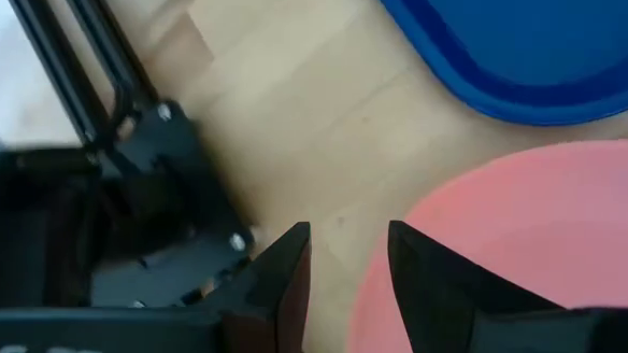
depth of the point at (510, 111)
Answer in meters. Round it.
About 0.19m from the camera.
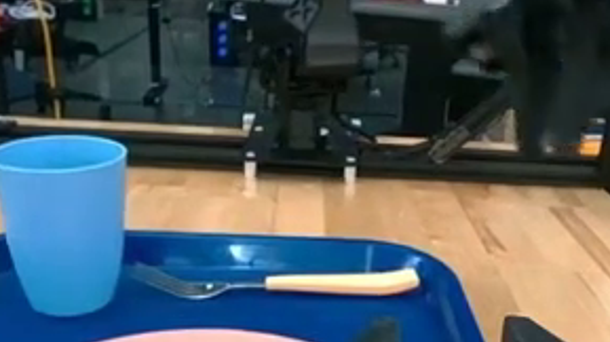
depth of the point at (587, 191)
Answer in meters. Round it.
About 0.77m from the camera.
